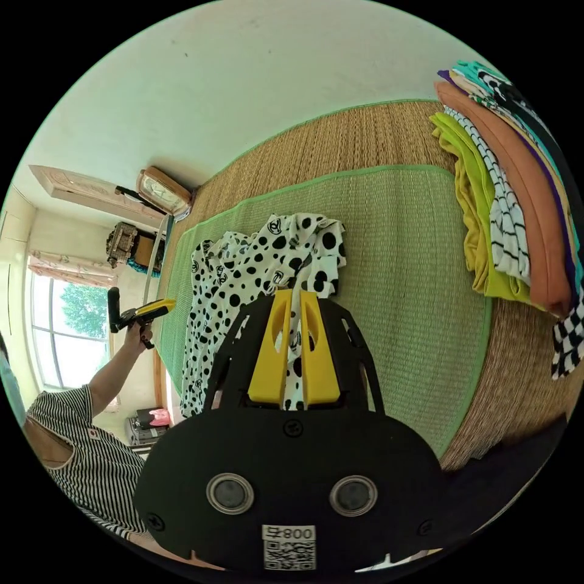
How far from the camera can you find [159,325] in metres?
0.86

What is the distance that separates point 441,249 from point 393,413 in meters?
0.22

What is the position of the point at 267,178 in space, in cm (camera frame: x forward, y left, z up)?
(39.5, 6.8, 32.1)

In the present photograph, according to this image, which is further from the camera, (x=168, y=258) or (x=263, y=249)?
(x=168, y=258)

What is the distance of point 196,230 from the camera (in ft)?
2.13

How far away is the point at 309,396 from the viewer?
60 mm

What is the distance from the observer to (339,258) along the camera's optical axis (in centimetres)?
24.1

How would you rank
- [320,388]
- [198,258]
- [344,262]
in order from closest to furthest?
[320,388]
[344,262]
[198,258]

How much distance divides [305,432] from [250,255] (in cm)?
35.3

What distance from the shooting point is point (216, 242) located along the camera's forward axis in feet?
1.66

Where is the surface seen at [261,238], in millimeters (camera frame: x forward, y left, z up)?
(342, 66, 122)

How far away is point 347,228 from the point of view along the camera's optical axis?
0.25 m

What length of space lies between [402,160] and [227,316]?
18.87 inches

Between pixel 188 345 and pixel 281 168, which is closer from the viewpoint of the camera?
pixel 281 168

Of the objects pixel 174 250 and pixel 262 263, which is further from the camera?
pixel 174 250

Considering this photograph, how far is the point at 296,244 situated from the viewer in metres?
0.29

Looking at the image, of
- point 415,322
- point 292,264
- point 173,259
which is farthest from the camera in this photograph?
point 173,259

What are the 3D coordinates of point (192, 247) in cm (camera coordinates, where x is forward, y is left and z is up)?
(64.5, 43.3, 21.5)

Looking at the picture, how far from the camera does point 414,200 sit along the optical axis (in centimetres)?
18.8

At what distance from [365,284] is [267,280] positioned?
0.612ft

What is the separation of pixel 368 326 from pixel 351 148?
343 mm

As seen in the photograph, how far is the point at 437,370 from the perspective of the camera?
15.1cm

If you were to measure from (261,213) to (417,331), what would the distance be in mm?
396
